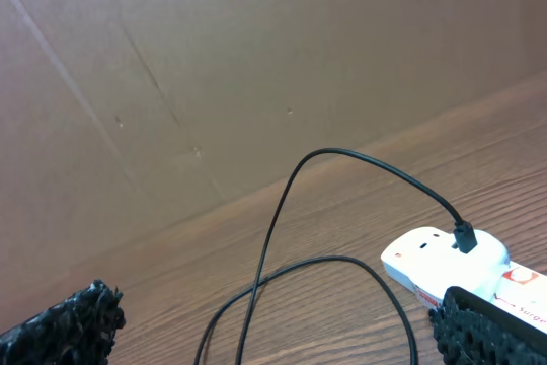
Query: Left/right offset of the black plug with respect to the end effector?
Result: right by 13.0 cm
